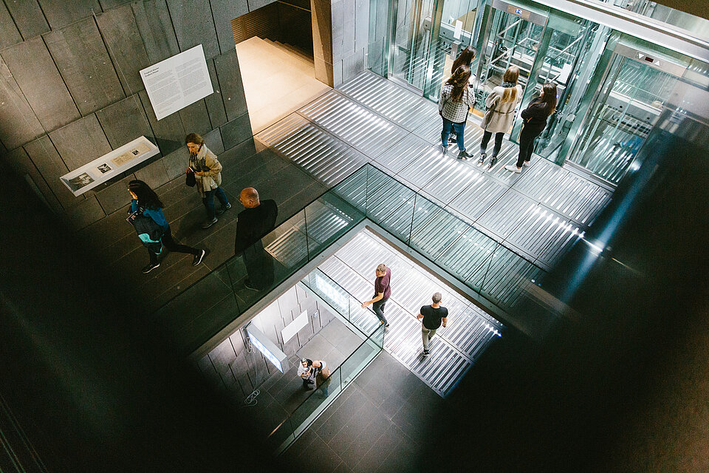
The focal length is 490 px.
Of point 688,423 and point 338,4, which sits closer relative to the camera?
point 688,423

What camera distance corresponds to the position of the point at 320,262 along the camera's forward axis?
731 cm

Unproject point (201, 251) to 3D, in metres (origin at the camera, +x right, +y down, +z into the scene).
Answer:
(-2.03, 0.20, 6.47)

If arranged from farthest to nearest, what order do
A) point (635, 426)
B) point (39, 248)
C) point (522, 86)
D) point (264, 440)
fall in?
point (522, 86)
point (264, 440)
point (39, 248)
point (635, 426)

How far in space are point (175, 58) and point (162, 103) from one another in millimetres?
634

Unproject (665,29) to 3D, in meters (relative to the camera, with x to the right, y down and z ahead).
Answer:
(3.56, -2.36, 5.56)

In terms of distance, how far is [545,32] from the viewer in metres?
6.71

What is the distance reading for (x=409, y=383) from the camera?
725 centimetres

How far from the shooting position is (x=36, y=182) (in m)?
5.86

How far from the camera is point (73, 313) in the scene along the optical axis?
519 millimetres

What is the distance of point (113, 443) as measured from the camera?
21.3 inches

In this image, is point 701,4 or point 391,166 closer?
point 701,4

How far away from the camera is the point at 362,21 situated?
870cm

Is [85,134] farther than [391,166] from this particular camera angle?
No

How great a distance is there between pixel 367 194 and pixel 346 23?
333 cm

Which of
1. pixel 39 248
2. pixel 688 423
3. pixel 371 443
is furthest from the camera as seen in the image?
pixel 371 443

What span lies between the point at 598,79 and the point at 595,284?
6.98 metres

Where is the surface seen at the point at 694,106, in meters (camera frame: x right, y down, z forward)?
(0.38, -0.14, 0.54)

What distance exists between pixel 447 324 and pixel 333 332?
326 centimetres

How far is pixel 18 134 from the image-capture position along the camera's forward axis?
5430 millimetres

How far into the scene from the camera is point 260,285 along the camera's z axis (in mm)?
6547

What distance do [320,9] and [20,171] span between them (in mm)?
8547

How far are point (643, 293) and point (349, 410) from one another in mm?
7075
